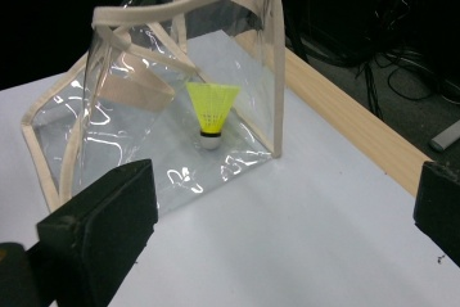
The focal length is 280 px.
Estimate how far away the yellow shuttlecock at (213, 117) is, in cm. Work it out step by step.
Physical size ~ 7.9 cm
Endpoints: (213, 84), (213, 148)
Size in the image = 148 - 84 = 64 px
Distance = focal length * physical size / size in the image = 280 * 7.9 / 64 = 34.6 cm
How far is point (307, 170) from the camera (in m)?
0.349
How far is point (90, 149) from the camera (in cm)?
33.8
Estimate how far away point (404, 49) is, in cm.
173.9
